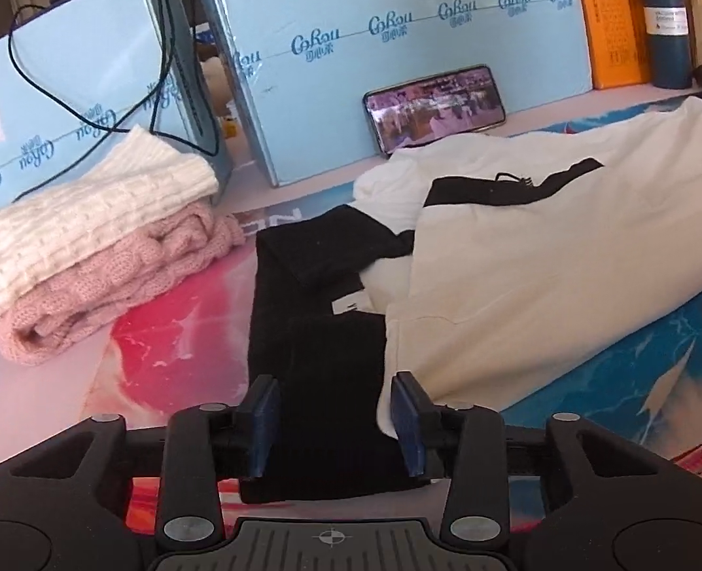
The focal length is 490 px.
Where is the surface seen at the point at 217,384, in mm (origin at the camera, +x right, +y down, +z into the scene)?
(-70, 52, 246)

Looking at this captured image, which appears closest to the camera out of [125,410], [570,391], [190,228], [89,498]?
[89,498]

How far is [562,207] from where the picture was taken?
0.283 metres

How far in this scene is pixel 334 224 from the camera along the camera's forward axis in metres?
0.343

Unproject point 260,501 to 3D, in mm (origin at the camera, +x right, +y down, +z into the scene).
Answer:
(-34, 82, 171)

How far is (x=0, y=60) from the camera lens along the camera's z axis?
0.405 metres

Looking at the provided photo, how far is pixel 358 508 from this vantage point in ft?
0.530

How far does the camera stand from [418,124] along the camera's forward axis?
1.707 feet

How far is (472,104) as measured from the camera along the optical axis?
53.0 cm

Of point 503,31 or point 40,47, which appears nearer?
point 40,47

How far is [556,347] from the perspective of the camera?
19.0 cm

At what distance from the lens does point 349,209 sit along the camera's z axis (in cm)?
35.3

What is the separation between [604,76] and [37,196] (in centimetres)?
71.8

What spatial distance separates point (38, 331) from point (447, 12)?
0.526m

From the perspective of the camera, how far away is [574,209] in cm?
27.6

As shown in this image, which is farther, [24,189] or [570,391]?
[24,189]

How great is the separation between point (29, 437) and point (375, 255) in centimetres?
24.7

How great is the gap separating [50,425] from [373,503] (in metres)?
0.203

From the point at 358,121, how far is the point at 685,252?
15.31 inches

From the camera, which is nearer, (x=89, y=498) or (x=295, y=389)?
(x=89, y=498)

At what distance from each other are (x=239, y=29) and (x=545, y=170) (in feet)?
1.076

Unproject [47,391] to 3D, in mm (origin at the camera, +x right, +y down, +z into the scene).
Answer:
(-202, 73, 277)

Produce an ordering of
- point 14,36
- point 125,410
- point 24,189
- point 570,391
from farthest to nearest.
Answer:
1. point 24,189
2. point 14,36
3. point 125,410
4. point 570,391
